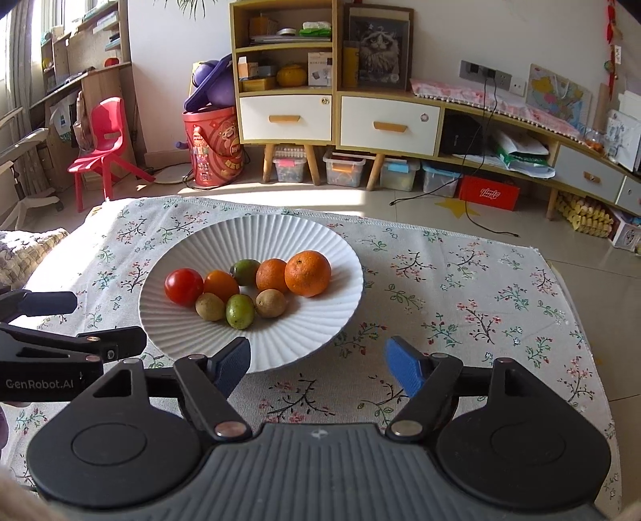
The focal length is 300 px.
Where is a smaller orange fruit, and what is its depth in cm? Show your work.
Position in the image: (221, 285)
Endpoints: (217, 296), (228, 273)
Span in pixels = sqrt((228 - 217)^2 + (296 - 273)^2) = 25 px
Physical span: about 2.4 cm
Depth = focal length * physical span / span in pixels = 300 * 2.4 / 25 = 28.8 cm
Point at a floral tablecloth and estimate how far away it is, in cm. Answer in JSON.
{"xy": [461, 305], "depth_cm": 29.5}
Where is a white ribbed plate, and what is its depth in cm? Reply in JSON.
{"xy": [289, 341], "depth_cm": 22.6}
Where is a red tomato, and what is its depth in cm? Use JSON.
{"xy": [183, 287], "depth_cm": 24.6}
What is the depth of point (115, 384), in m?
0.07
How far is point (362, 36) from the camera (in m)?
0.93
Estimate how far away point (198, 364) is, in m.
0.09
